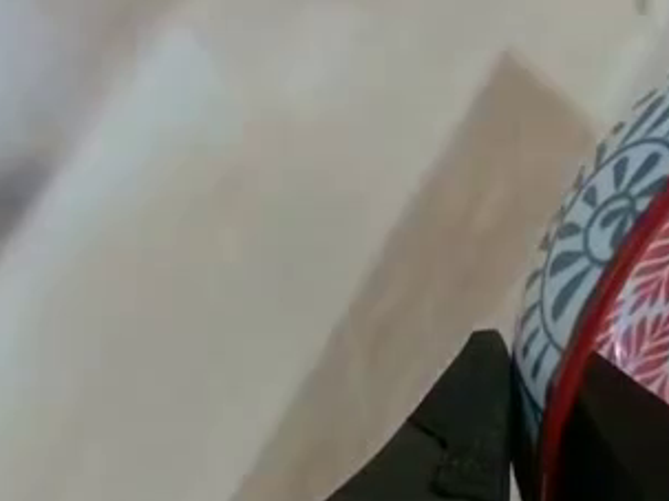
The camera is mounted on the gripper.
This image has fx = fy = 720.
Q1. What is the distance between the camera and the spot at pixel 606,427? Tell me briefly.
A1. About 70 mm.

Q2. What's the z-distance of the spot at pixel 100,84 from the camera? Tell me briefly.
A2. Depth: 217 mm.

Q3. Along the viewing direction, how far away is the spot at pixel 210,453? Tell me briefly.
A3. Around 238 mm.

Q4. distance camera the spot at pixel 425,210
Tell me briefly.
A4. The spot at pixel 425,210 sits about 244 mm away.

